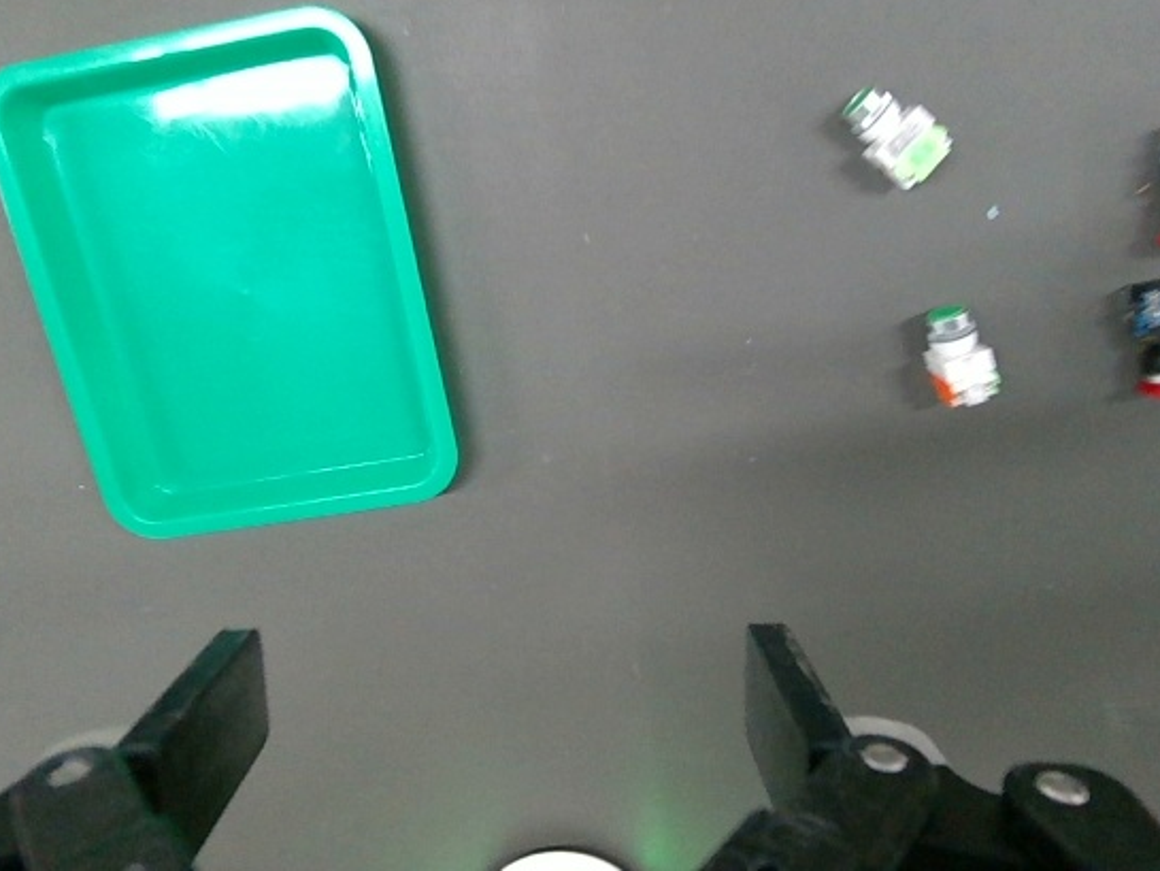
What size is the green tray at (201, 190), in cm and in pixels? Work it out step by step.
Real size ≈ 32.9 cm
Edge pixels: (163, 36), (269, 521)
Apparent size = √((269 − 163)² + (521 − 36)²) = 496 px
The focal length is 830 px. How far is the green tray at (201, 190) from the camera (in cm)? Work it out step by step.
Depth = focal length × real size ÷ apparent size = 830 × 32.9 ÷ 496 = 55.1 cm
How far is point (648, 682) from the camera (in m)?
0.645
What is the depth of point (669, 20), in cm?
52.0
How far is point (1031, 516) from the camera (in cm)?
59.5
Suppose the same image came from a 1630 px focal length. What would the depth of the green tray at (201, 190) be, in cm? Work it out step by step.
Depth = focal length × real size ÷ apparent size = 1630 × 32.9 ÷ 496 = 108.1 cm
